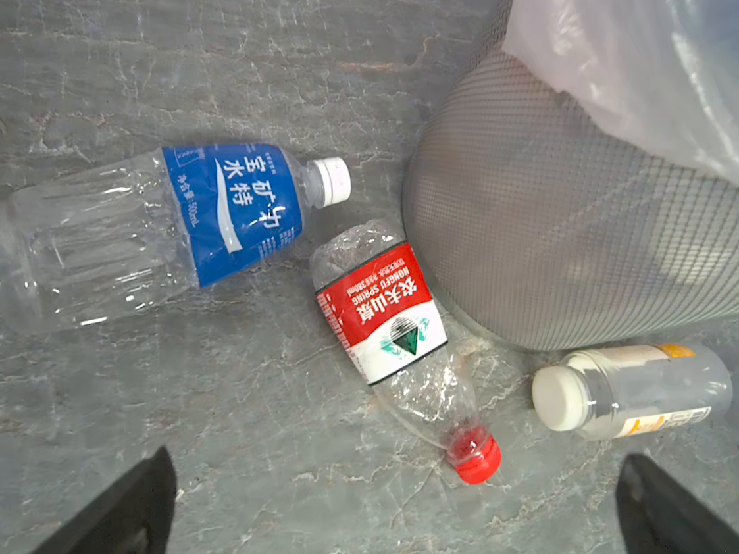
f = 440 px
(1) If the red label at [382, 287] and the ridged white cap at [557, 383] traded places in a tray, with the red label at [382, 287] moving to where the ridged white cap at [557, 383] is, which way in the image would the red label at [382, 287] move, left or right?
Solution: Right
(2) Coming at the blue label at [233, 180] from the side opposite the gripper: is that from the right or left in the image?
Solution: Left
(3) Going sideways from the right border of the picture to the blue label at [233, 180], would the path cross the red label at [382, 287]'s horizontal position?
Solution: Yes
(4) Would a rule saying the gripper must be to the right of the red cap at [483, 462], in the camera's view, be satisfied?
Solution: No
